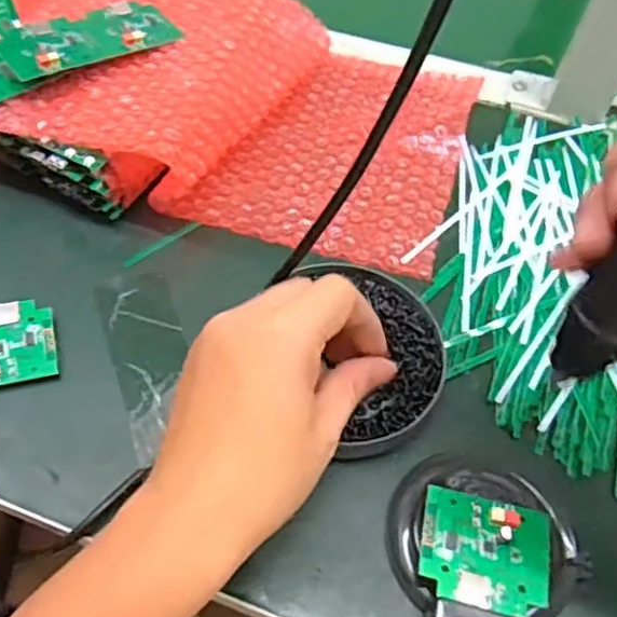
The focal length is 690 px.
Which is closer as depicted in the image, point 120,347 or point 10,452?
point 10,452

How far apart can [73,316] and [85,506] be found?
120mm

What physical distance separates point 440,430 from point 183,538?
0.172 meters

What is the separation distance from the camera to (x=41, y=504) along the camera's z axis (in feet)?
1.137

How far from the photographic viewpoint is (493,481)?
373 mm

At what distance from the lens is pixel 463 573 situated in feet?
1.104

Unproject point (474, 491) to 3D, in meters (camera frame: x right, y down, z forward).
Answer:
(0.085, 0.096, 0.371)

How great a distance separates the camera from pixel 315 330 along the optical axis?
0.955ft

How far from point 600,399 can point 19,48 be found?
0.403m

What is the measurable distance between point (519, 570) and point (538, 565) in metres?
0.010

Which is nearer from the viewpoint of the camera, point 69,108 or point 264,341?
point 264,341

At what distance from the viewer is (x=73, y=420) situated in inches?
14.90

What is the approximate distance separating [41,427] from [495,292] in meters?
0.282

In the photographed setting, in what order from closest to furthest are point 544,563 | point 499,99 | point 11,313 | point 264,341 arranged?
point 264,341
point 544,563
point 11,313
point 499,99

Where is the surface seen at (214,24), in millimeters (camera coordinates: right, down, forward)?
(-66, -195, 474)

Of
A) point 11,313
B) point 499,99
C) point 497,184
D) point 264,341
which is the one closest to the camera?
point 264,341

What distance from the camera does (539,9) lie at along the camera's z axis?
0.945m

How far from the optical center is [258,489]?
0.901 feet

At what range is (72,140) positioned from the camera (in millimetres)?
411

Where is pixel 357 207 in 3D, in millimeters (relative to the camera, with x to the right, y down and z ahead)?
(31, -68, 476)

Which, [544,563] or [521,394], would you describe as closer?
[544,563]

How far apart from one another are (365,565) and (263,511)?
0.099 m

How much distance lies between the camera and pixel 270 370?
27.8 cm
